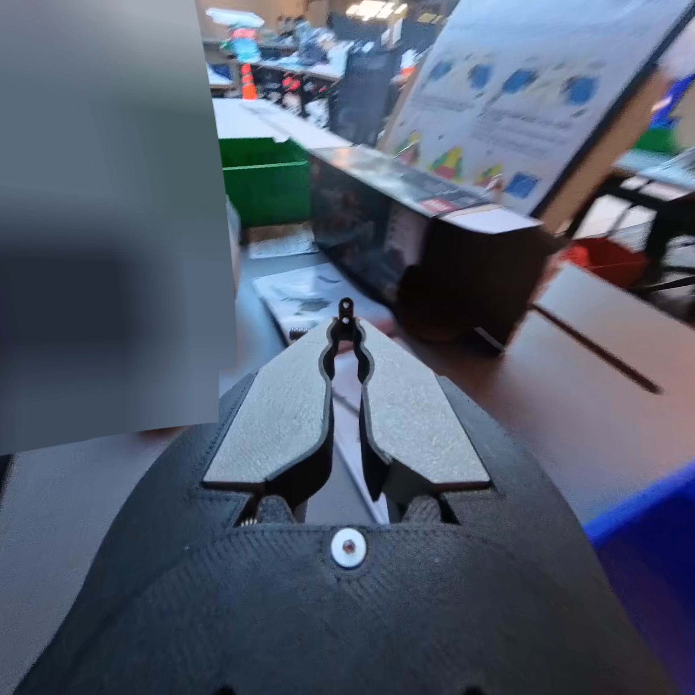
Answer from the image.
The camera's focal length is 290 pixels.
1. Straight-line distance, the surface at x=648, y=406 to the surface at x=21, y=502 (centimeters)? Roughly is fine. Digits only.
56
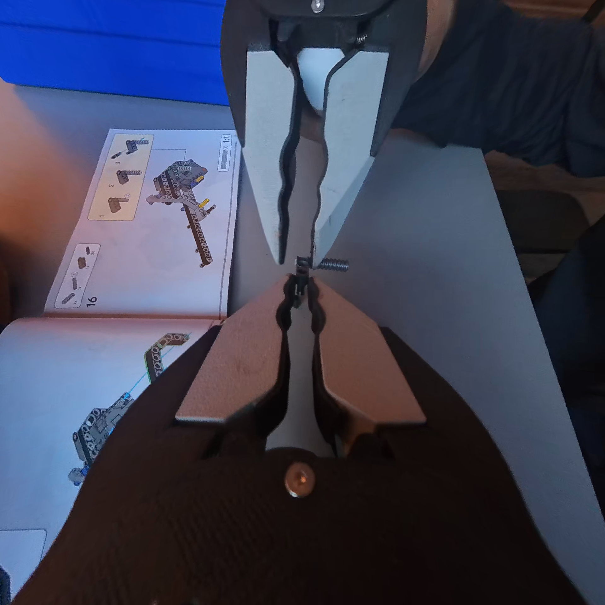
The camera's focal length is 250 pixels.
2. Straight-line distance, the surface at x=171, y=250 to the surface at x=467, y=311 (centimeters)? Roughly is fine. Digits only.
24
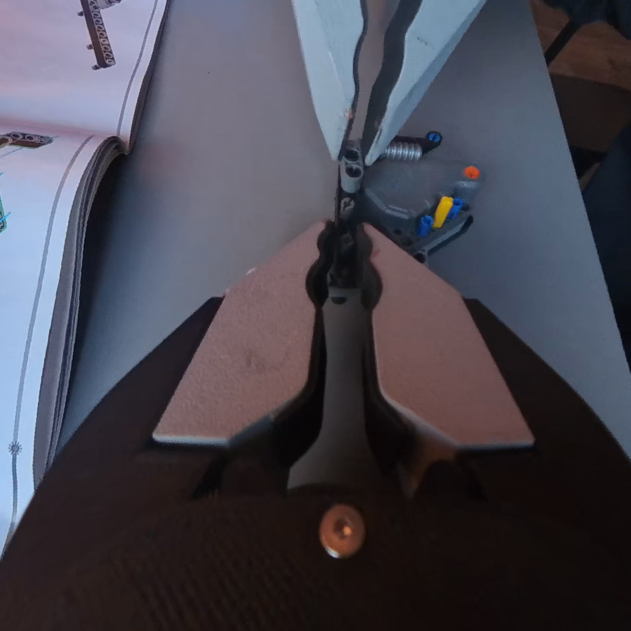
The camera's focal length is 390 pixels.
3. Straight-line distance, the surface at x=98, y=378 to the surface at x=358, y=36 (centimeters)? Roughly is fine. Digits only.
15
